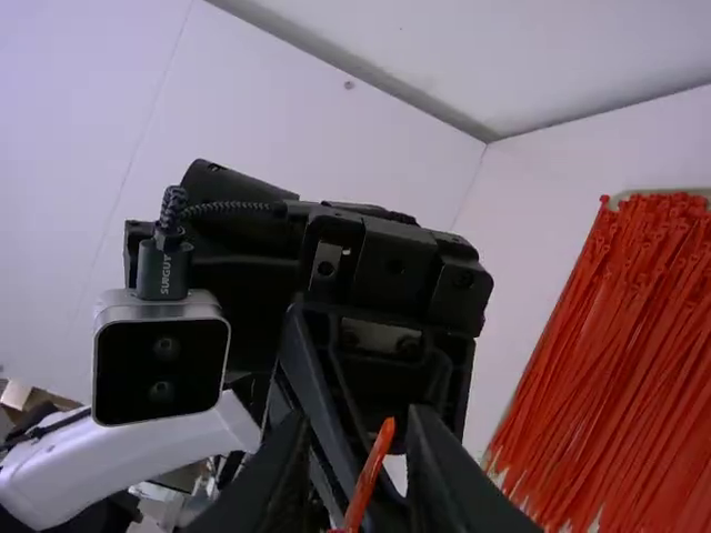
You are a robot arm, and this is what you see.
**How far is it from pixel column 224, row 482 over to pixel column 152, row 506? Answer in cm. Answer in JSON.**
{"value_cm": 82.4}

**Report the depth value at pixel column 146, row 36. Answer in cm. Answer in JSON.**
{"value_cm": 74.7}

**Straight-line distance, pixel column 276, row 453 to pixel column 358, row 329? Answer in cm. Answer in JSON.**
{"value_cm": 7.7}

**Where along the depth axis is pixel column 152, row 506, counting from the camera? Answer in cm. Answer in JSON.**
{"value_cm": 105.8}

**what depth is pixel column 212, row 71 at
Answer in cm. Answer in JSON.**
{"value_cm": 77.4}

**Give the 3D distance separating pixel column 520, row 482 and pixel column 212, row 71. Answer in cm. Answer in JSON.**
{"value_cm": 79.0}

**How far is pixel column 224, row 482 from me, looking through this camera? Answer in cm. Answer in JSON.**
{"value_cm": 182.0}

